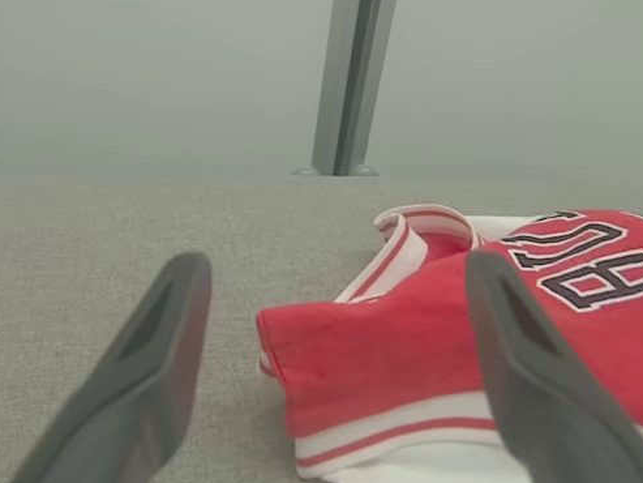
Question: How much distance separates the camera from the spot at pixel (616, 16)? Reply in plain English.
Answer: Looks like 74.0 cm.

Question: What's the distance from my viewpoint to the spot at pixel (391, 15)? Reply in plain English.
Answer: Maybe 68.2 cm.

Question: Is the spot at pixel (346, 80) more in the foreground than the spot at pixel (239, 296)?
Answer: No.

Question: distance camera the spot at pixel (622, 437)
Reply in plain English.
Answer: Looks like 6.9 cm.

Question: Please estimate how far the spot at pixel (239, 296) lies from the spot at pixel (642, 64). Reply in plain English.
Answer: Looks like 70.3 cm.

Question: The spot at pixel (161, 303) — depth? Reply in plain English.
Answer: Depth: 9.2 cm.

